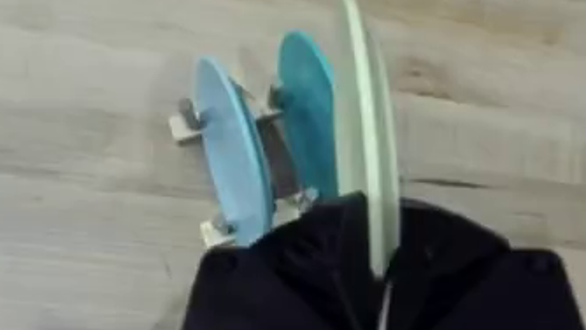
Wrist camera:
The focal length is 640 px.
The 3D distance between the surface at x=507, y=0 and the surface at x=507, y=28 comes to 2.1 centimeters.
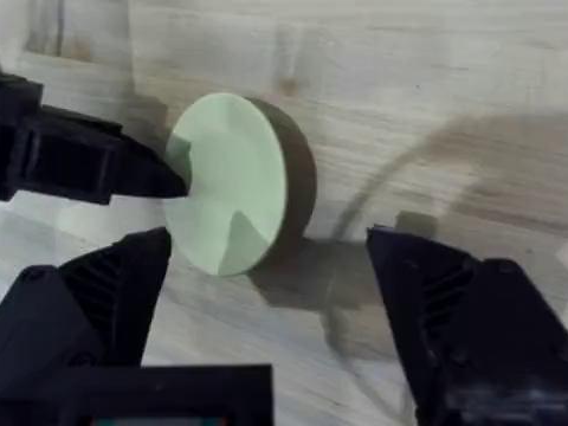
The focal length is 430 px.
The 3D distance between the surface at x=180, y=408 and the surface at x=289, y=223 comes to 19.2 centimeters.
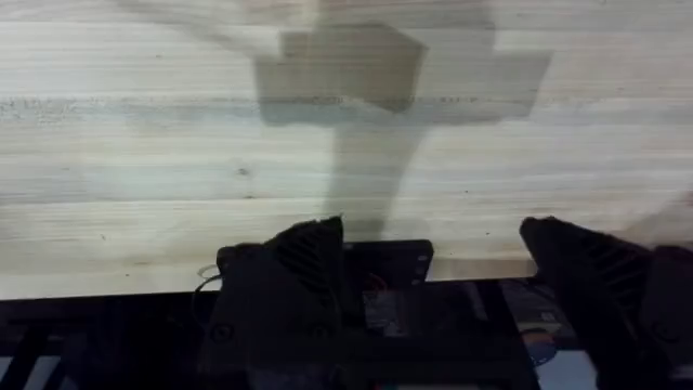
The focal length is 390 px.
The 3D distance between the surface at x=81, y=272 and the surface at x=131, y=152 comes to 16.6 centimeters.
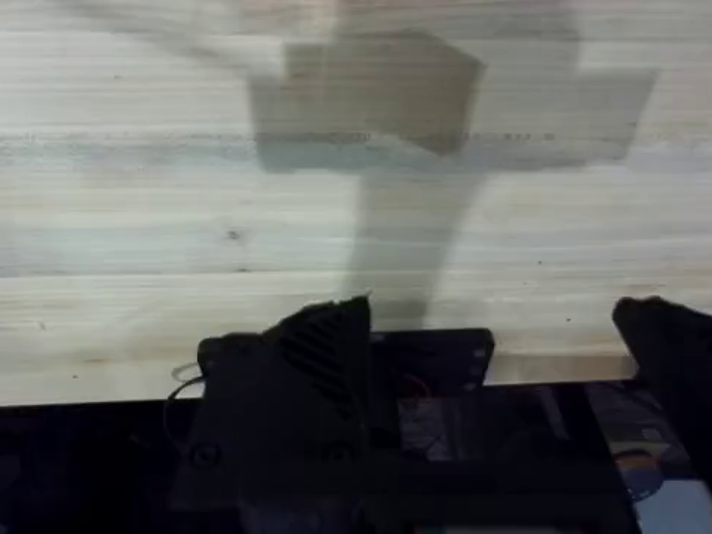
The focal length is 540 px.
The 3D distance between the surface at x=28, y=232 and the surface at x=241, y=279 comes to 11.3 centimeters.
